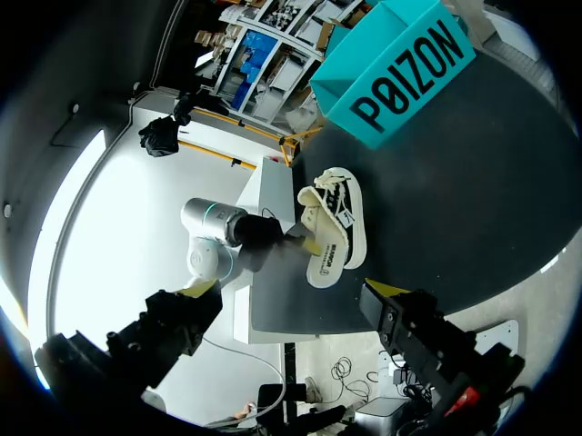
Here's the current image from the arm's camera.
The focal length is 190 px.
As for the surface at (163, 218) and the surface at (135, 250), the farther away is the surface at (163, 218).
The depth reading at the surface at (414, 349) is 4 cm.
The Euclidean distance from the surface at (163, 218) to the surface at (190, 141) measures 117 cm.
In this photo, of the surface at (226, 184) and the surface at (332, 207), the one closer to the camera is the surface at (332, 207).
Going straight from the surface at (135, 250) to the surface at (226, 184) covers 124 cm.
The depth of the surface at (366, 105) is 31 cm.
